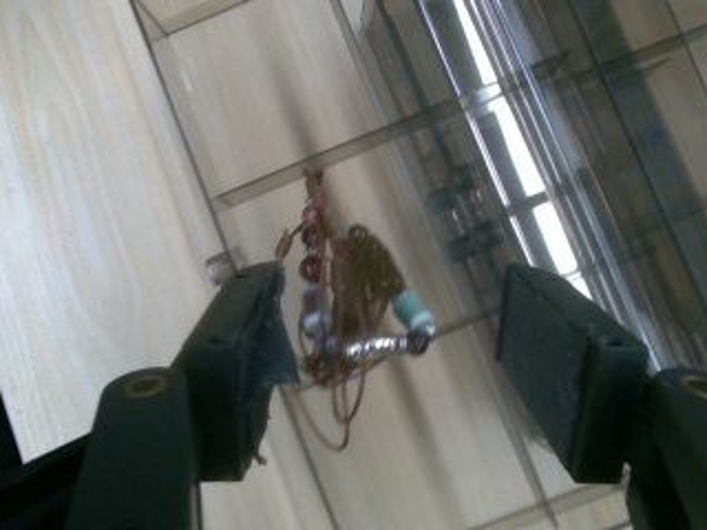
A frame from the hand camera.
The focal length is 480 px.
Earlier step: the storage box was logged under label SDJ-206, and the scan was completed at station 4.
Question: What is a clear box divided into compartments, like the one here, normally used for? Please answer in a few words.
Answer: Sorting and storing small items

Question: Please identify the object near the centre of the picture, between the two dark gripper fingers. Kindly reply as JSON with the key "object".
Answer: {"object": "beaded jewelry with brown cords"}

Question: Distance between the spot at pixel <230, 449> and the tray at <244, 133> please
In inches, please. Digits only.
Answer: 7.6

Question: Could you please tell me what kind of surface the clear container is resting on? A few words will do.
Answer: A light wood-grain surface

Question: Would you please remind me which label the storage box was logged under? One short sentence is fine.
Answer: The storage box was logged under label SDJ-206.

